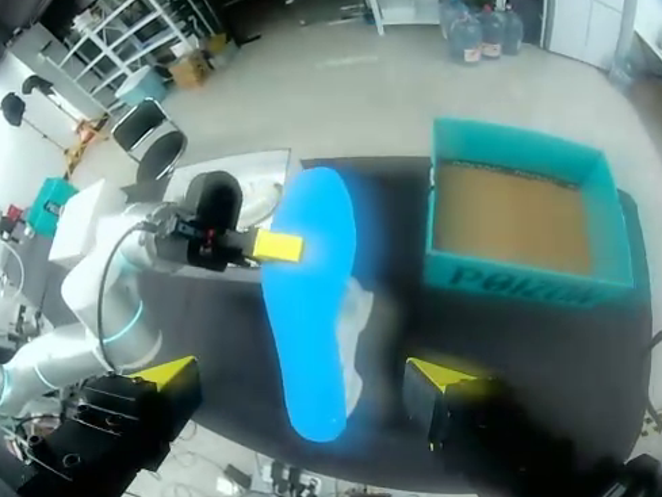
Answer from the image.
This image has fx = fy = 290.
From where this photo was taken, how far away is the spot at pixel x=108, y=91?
295.8cm.
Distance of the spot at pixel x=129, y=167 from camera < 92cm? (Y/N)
N.
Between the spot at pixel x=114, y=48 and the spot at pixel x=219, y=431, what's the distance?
427.0cm.
